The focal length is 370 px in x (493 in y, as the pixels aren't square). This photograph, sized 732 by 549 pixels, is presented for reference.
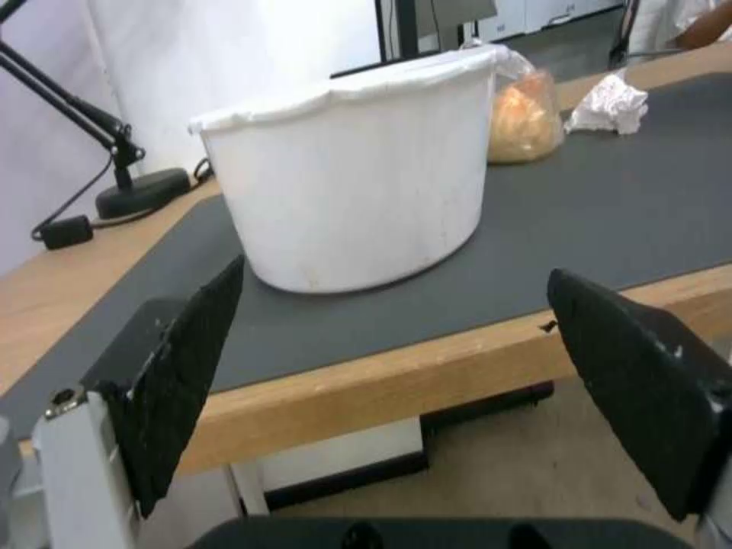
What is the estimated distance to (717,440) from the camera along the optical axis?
0.218 feet

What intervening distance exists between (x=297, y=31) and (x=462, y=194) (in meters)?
0.620

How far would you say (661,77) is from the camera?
60.4 cm

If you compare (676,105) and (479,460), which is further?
(479,460)

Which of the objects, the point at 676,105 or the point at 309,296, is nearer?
the point at 309,296

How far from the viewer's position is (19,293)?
1.202 feet

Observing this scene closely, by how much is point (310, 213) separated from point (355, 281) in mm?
43

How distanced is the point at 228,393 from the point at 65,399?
4.81 inches

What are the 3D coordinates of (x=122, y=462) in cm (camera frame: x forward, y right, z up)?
(7.1, -4.7, -2.7)

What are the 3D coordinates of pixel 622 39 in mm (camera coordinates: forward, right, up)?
(1941, 1373, 938)

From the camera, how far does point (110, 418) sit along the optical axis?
7.1 centimetres

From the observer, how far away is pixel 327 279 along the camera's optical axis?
0.228m

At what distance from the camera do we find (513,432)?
3.709ft

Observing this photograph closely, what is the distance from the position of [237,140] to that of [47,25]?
740 millimetres

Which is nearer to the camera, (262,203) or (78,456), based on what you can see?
(78,456)

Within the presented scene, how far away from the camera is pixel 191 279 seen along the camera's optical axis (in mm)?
298

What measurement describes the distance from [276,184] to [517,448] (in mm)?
1099

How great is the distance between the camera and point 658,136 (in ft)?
1.197

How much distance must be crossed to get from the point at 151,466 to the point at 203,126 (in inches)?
6.68

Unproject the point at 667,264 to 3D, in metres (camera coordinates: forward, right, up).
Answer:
(0.197, 0.164, 0.004)

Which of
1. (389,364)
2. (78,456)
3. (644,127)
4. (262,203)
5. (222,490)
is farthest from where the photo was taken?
(222,490)

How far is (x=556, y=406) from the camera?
117.5 centimetres

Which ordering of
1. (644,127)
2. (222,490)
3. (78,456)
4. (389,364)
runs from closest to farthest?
(78,456), (389,364), (644,127), (222,490)
